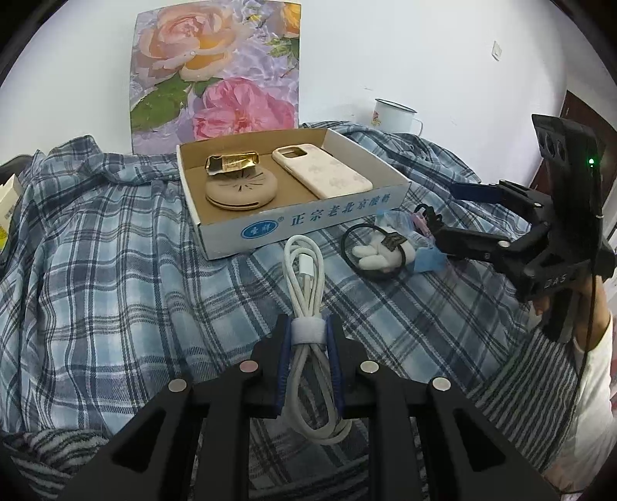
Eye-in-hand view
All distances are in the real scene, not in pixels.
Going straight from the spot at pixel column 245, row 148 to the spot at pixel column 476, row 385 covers 38.2 cm.
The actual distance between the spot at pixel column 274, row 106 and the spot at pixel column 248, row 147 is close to 11.8 cm.
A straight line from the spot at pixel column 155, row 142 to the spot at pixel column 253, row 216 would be 29.0 cm long.
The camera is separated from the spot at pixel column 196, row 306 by 15.5 cm.
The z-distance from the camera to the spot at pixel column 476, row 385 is 13.4 cm.
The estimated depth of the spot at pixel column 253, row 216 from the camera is 17.1 cm.
